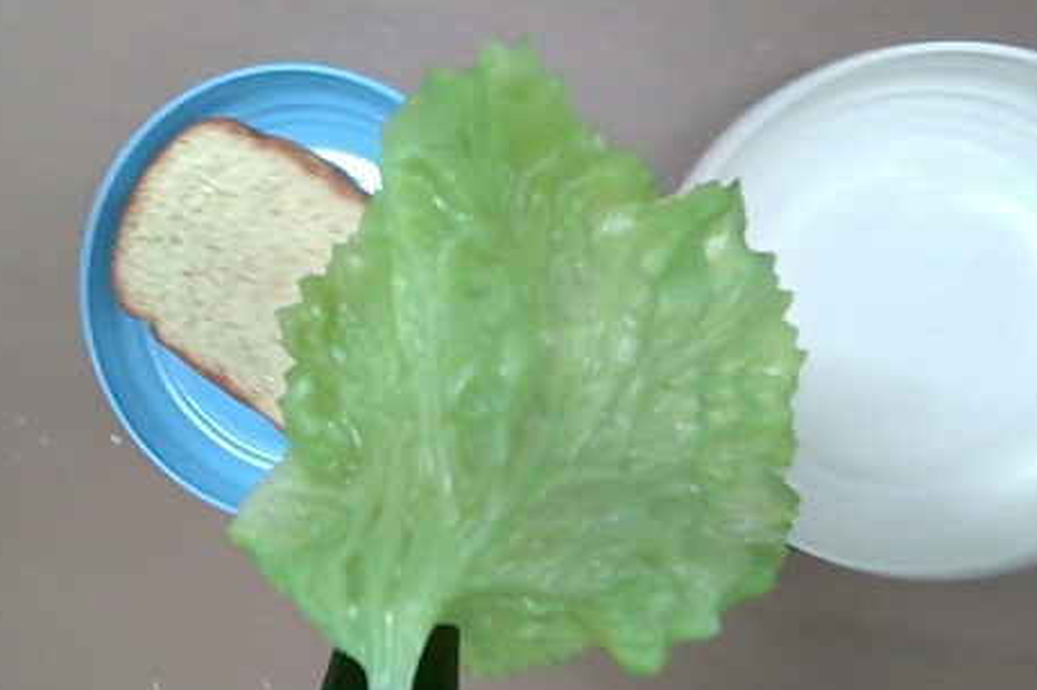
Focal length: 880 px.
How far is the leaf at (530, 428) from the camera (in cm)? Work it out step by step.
True size ≈ 9.3 cm
Endpoints: (367, 672), (689, 193)
Size in pixels = √((689 - 367)² + (672 - 193)²) = 577 px
Depth = focal length × true size / size in pixels = 880 × 9.3 / 577 = 14.2 cm
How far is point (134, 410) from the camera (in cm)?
39.8
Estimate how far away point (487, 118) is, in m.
0.144
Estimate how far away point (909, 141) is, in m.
0.332
